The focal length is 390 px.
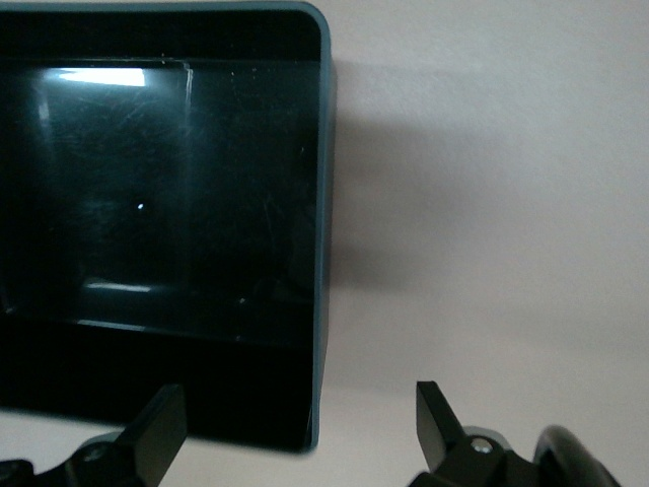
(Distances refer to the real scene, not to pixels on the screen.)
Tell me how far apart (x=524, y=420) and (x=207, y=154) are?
1.125 ft

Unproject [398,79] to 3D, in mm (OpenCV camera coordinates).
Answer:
(48, -112, 266)

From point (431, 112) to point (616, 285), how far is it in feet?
0.61

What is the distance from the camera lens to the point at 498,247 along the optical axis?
0.29 m

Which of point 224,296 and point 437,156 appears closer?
point 437,156

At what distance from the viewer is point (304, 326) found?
33.0cm

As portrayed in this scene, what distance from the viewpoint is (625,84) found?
0.808 feet

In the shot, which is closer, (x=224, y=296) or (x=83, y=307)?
(x=224, y=296)

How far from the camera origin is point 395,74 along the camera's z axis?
0.869 feet

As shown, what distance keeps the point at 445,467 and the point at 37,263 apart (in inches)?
15.54

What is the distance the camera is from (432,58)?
258 mm

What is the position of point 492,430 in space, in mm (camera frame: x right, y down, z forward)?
(144, 162, 340)

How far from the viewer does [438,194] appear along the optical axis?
285 mm

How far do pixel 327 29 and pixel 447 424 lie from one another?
158mm

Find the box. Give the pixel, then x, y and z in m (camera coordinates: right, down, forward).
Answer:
[321,203], at (-0.003, -0.020, 0.192)

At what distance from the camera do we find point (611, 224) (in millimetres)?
273

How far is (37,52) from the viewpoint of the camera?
0.28 m

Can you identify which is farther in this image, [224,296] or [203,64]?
[224,296]
